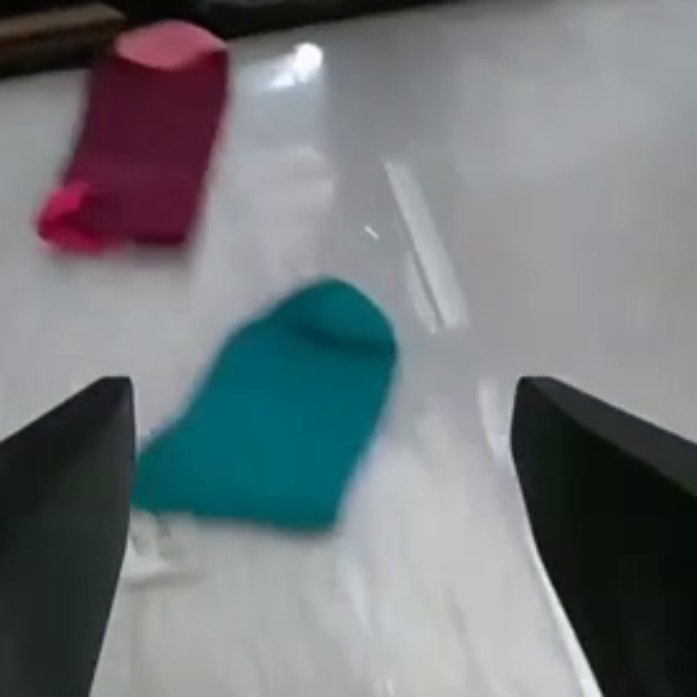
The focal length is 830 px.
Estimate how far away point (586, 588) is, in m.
0.09
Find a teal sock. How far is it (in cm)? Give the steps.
Position in the image: (255, 459)
Edge pixels: (225, 517), (326, 281)
Apparent size = √((326 - 225)² + (517 - 281)²) = 257 px
Real size ≈ 11.9 cm
Depth = focal length × real size / apparent size = 830 × 11.9 / 257 = 38.4 cm
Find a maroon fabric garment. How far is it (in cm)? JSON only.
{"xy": [125, 197], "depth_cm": 41.7}
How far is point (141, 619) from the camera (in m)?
0.33
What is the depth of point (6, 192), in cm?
44.2
